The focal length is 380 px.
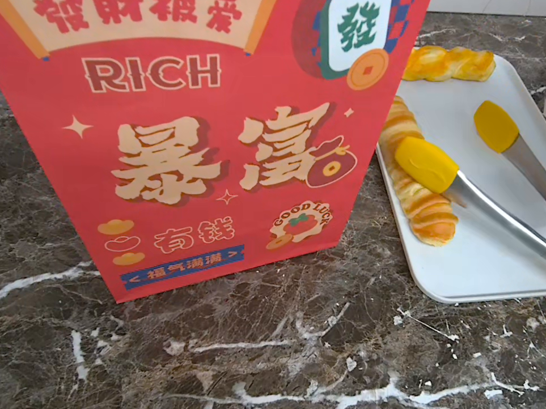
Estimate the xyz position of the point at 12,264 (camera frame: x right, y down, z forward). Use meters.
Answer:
(-0.219, 0.049, 0.348)

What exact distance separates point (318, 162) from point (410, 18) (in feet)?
0.346

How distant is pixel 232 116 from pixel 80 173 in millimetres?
87

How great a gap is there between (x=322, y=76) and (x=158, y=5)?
0.288 ft

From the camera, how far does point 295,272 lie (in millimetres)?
364

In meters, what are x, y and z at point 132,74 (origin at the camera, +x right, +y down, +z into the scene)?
(-0.062, -0.054, 0.185)

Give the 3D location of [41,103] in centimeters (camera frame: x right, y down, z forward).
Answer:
(-10.2, -4.1, 18.5)

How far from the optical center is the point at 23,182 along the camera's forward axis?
394mm

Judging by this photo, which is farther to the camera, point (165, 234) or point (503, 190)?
point (503, 190)

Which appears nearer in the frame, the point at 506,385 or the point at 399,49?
the point at 399,49

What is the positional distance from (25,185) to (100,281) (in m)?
0.126

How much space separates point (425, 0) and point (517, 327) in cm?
31.1

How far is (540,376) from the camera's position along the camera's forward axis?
324mm

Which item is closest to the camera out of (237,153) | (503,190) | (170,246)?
(237,153)

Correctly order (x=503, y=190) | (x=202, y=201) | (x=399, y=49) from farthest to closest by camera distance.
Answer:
(x=503, y=190), (x=202, y=201), (x=399, y=49)

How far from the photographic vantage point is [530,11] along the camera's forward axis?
0.735m

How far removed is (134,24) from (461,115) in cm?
47.2

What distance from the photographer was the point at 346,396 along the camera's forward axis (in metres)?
0.304

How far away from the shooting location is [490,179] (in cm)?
45.1

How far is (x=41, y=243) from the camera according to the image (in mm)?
360

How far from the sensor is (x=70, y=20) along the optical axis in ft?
0.531

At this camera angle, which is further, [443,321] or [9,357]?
[443,321]

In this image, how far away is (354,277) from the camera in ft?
1.200
